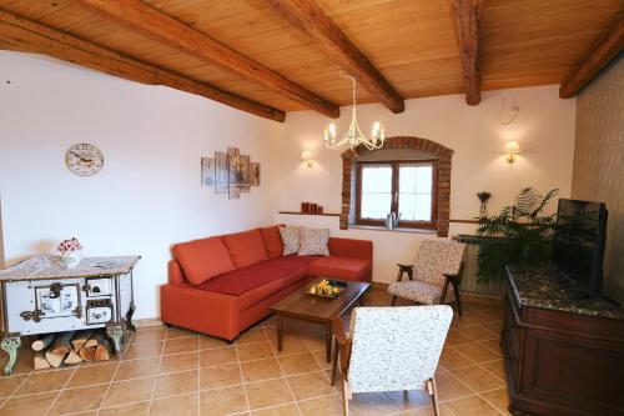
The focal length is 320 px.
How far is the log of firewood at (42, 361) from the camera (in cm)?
268.0
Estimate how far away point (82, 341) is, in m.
2.867
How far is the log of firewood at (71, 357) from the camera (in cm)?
276.4
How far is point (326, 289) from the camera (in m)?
3.326
